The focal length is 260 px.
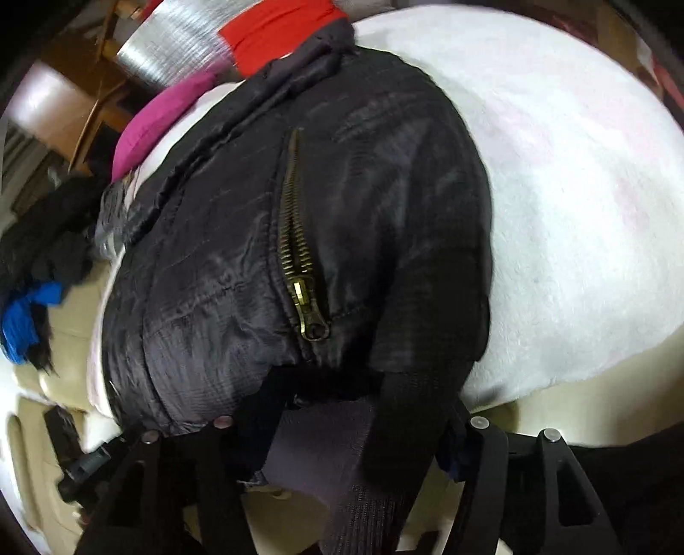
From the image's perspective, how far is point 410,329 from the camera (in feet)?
0.266

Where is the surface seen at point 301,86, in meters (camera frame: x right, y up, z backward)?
(-0.043, 0.202, -0.185)

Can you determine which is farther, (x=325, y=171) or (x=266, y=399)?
(x=325, y=171)

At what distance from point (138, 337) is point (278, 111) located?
235 mm

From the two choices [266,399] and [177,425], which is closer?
[266,399]

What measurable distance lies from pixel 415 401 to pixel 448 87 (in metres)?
0.194

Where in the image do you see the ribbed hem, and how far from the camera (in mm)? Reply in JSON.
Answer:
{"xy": [369, 514], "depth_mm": 53}

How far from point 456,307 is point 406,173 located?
0.195 feet

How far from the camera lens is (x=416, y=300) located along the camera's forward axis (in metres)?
0.084

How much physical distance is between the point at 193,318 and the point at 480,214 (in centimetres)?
15.5

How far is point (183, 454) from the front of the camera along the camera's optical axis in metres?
0.056

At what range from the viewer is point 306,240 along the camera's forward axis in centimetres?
10.8

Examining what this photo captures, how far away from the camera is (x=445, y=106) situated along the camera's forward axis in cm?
10.3

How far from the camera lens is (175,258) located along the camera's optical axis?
0.556 ft

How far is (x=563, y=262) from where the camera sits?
0.085 metres

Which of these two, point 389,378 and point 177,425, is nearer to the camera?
point 389,378

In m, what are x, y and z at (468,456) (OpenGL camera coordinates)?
(0.037, -0.048, -0.063)

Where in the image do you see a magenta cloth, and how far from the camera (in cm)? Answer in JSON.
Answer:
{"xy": [157, 124], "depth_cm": 45.7}

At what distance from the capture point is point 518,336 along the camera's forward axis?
91 mm
